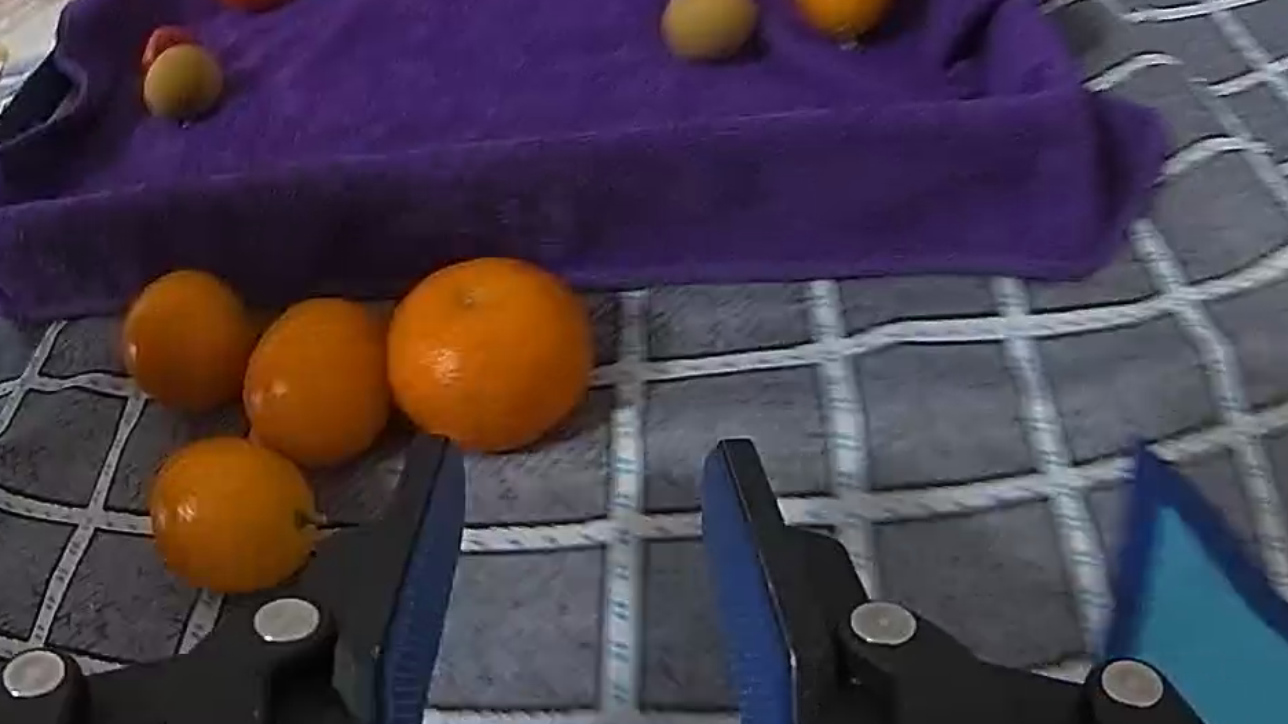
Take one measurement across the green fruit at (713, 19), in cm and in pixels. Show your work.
Real size ≈ 2.7 cm
Edge pixels: (661, 19), (757, 19)
Size in pixels = 757 - 661 = 96 px
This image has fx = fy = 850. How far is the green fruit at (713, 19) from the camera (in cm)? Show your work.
Distance = focal length · real size / size in pixels = 850 · 2.7 / 96 = 23.9 cm
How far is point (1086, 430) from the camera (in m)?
0.14
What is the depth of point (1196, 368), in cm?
14.2
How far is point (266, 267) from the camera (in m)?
0.20
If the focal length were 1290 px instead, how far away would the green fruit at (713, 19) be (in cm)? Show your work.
Distance = focal length · real size / size in pixels = 1290 · 2.7 / 96 = 36.3 cm
